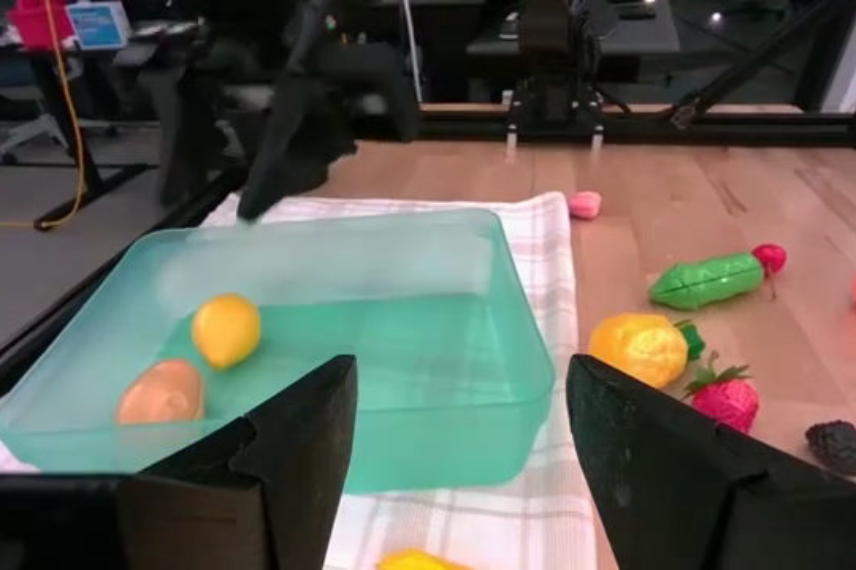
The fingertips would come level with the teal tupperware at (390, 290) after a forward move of 27.8 cm.
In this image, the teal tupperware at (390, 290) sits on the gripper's left.
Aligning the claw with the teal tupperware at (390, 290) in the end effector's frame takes 3.3 cm left and 8.1 cm down.
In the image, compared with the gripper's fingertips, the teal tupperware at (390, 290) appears higher.
